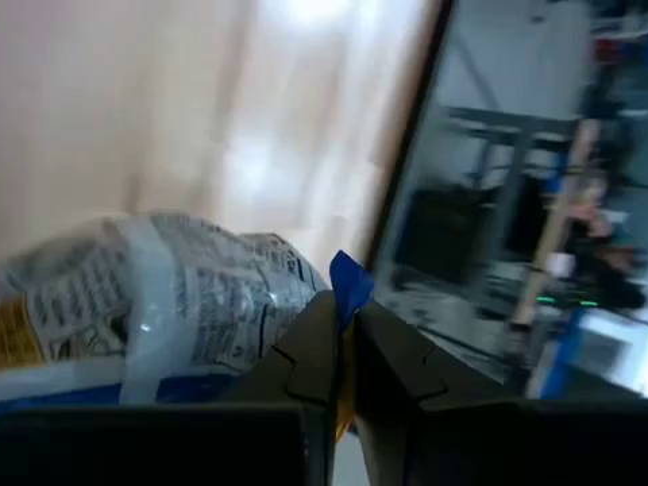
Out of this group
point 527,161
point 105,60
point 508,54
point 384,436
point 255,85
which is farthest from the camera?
point 508,54

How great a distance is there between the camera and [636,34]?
139.38 inches

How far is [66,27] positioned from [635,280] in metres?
3.941

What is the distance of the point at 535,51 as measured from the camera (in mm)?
3974

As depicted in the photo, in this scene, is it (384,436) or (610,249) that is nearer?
(384,436)

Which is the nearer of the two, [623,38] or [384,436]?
[384,436]

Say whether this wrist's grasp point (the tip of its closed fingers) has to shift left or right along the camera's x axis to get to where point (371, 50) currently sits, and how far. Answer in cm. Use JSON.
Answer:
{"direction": "right", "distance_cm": 3.2}

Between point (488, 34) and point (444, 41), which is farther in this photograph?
point (488, 34)

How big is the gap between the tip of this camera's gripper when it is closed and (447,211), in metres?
2.975

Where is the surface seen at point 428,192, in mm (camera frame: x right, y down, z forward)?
(709, -345, 3022)

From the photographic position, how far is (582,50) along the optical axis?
3.648 m

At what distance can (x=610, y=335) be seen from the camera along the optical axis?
130.03 inches

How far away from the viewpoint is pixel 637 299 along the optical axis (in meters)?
3.266

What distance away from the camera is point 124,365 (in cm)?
10.8

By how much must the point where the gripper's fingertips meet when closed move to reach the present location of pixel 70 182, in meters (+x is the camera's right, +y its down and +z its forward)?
(-0.118, -0.044, 0.078)

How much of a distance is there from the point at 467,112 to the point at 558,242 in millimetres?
1071

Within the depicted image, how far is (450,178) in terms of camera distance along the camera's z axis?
10.103ft

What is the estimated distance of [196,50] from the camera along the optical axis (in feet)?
0.719

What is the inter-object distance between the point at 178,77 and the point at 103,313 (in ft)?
0.478

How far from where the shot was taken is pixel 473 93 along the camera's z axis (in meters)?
3.232

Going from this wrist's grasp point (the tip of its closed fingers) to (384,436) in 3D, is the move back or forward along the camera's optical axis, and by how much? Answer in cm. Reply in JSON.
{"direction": "back", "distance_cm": 3.6}

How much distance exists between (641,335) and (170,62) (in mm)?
3952

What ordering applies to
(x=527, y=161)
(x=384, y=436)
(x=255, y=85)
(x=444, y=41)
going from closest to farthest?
(x=384, y=436) < (x=255, y=85) < (x=444, y=41) < (x=527, y=161)

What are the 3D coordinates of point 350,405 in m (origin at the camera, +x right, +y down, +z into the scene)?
(0.005, 0.034, 0.093)

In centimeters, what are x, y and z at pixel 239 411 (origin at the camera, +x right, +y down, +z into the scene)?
(-0.7, 1.3, 3.5)

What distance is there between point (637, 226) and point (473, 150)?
1446mm

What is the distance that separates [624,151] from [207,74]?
401.3cm
